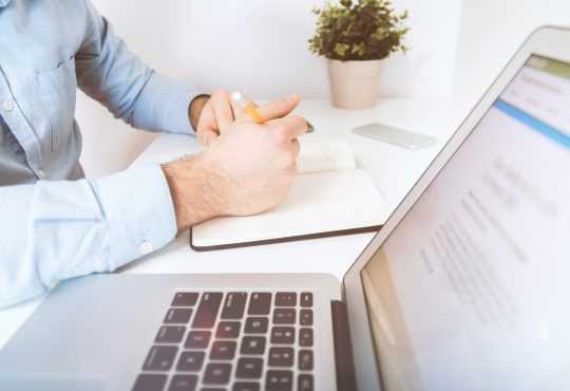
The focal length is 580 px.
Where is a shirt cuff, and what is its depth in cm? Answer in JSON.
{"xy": [136, 212], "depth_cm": 56.2}
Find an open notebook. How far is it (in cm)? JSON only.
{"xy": [306, 204], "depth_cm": 62.8}
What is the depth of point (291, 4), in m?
1.066
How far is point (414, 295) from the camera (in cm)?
43.2
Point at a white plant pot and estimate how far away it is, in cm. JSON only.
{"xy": [354, 82], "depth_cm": 97.8}
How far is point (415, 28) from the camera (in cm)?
107.7
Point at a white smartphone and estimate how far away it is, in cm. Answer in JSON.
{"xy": [395, 135], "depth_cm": 83.9}
